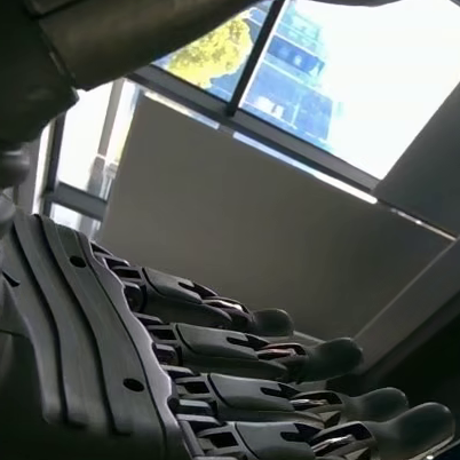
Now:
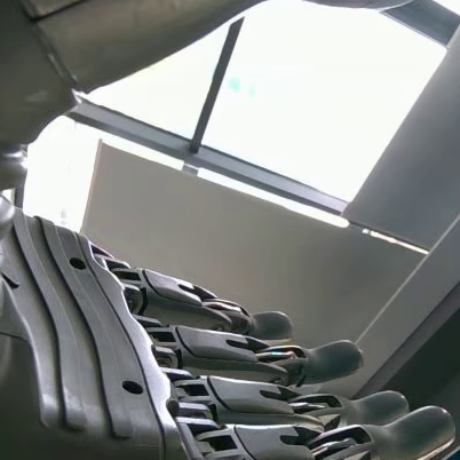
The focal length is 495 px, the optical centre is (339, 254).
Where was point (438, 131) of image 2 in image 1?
out of view
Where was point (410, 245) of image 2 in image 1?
[436, 229]
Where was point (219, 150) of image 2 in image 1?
[255, 115]
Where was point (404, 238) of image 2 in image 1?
[431, 221]
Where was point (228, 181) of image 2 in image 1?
[261, 148]
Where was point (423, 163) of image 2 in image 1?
out of view
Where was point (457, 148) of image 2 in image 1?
out of view
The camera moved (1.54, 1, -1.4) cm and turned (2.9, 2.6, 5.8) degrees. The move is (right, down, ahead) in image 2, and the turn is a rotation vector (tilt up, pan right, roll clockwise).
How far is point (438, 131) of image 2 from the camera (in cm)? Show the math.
Match in image 1: out of view, so can't triangulate
Estimated depth ~ 300.9 cm
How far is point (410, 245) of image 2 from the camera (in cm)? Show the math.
Match in image 1: (436, 229)
Lens distortion: small
Corrected for the turn = (436, 229) rotated by (-2.9, -2.6, -5.8) degrees = (411, 246)
Disparity in x = 411 - 410 = 1 px, too small to triangulate
Estimated depth ~ 364.8 cm
